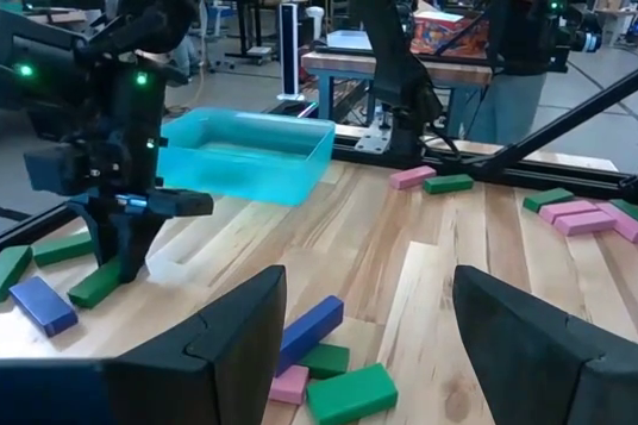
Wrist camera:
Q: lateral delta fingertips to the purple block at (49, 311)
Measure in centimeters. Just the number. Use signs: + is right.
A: -26.0
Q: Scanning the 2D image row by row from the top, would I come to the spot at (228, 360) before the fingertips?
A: no
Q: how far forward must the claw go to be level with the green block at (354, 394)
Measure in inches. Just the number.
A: 4.6
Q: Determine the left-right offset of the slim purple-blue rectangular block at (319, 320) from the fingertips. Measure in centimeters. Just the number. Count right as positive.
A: -2.6
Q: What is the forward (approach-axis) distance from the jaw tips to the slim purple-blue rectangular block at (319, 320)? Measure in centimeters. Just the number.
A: 16.1
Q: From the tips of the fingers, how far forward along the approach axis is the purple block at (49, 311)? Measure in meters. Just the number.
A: 0.184
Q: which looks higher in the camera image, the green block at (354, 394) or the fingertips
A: the fingertips
